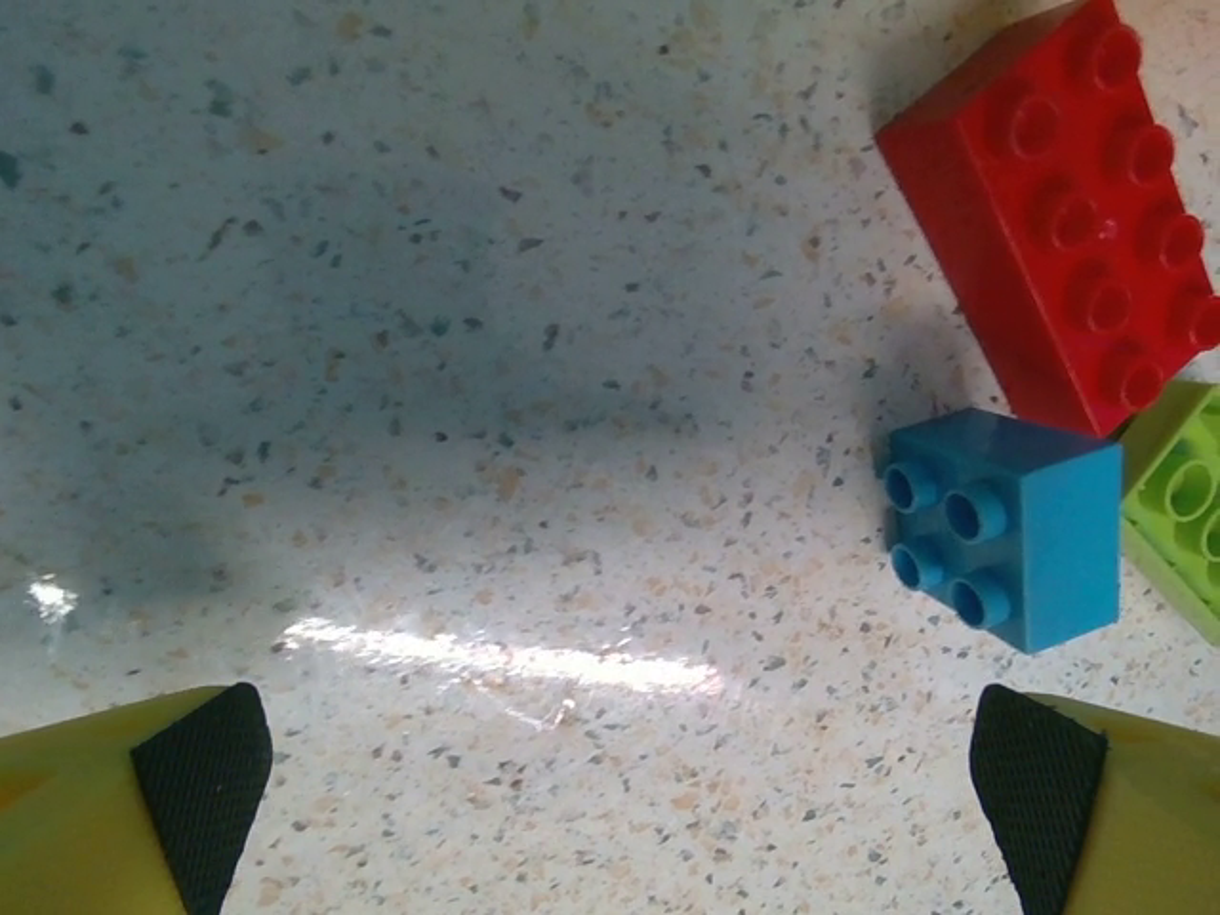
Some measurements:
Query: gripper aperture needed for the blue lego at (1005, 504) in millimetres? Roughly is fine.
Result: 37 millimeters
